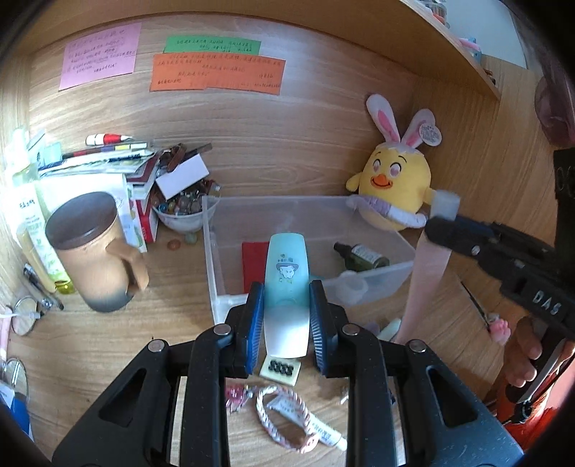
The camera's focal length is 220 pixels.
* **distance camera to the point at (x=203, y=328) (mm):** 205
* **the point at (x=388, y=307) distance from lens (mm):** 270
* **the point at (x=343, y=101) depth (from camera) (mm):** 352
* **the point at (x=324, y=189) distance to camera (mm):** 467
